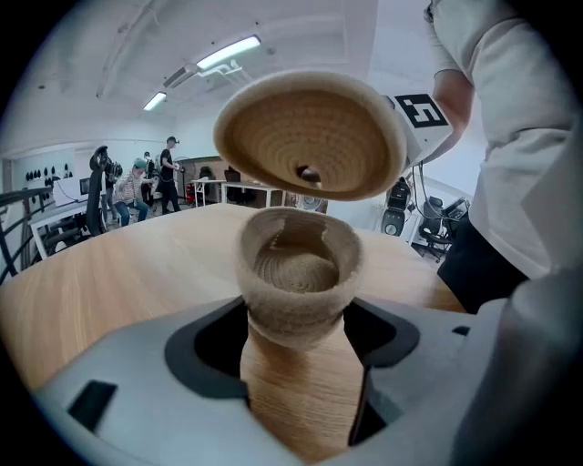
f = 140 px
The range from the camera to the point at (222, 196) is 107 in.
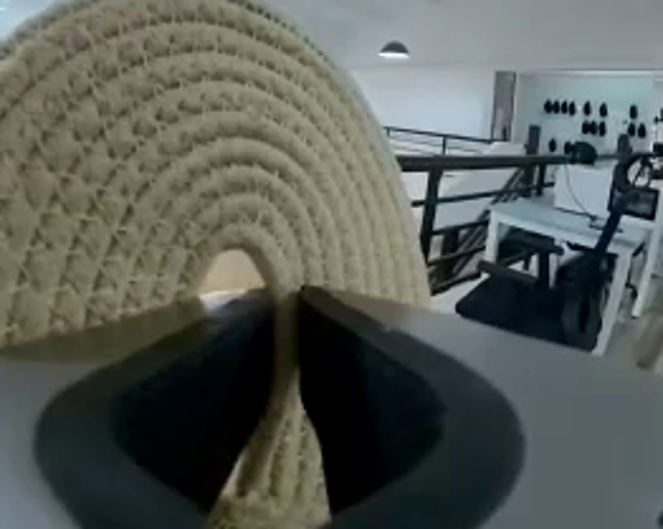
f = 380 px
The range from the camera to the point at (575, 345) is 56 in.
